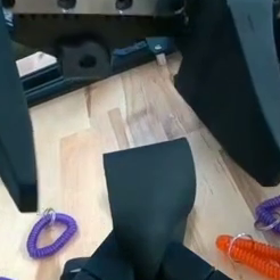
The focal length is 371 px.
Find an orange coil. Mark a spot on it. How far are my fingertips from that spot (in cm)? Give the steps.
Where the fingertips would meet: at (143, 234), depth ~ 10.9 cm
Orange coil: at (260, 257), depth ~ 28.4 cm
Forward = object depth - fingertip depth = 28.4 - 10.9 = 17.5 cm
Right of the fingertips ~ 10.7 cm
Down from the fingertips ~ 4.8 cm
Total distance = sqrt(forward**2 + right**2 + down**2) = sqrt(17.5**2 + 10.7**2 + 4.8**2) = 21.1 cm
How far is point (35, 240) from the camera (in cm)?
37.9
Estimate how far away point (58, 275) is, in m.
0.34
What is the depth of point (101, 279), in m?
0.07
